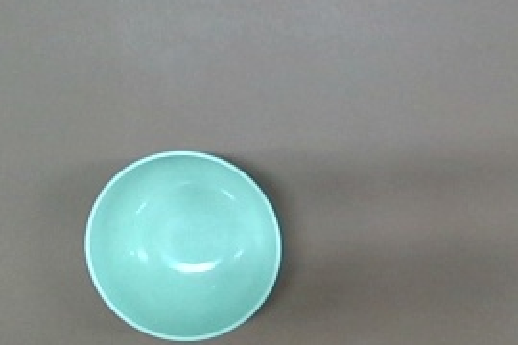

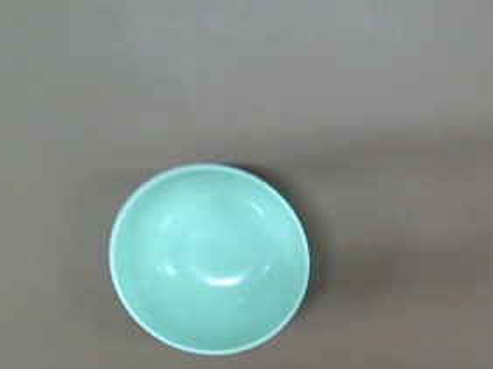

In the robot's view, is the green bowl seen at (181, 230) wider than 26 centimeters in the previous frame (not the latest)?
no
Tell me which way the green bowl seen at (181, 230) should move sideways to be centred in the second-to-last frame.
right
